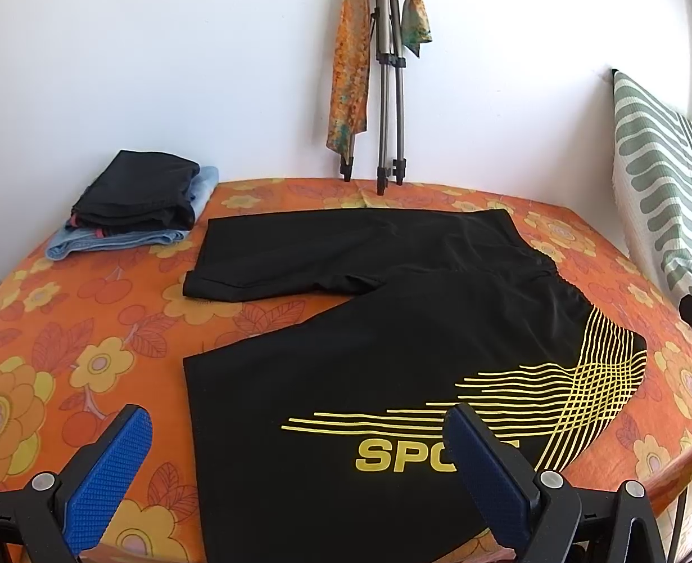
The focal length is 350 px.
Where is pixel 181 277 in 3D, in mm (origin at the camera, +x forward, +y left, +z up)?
(361, 185, 6)

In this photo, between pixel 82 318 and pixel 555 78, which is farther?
pixel 555 78

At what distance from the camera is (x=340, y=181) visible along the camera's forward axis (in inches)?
25.93

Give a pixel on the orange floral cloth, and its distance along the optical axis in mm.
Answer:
(24, 382), 207 mm

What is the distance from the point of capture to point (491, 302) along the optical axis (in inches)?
13.32

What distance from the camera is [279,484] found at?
179 mm

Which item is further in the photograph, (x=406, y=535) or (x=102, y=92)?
(x=102, y=92)

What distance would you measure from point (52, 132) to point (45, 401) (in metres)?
0.621

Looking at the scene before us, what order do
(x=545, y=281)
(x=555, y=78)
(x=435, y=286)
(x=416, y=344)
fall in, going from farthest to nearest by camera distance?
(x=555, y=78)
(x=545, y=281)
(x=435, y=286)
(x=416, y=344)

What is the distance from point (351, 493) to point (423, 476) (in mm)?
47

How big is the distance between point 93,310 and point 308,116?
494 millimetres

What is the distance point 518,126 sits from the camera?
0.636m

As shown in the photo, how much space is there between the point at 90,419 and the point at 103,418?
0.012 m

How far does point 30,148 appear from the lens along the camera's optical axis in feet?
1.568

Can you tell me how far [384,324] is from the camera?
29.5cm

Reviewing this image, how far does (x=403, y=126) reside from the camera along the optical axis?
604 mm

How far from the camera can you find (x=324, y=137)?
62.1 centimetres

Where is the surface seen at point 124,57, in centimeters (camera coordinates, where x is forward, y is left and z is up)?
(44.5, 38.9, 43.3)
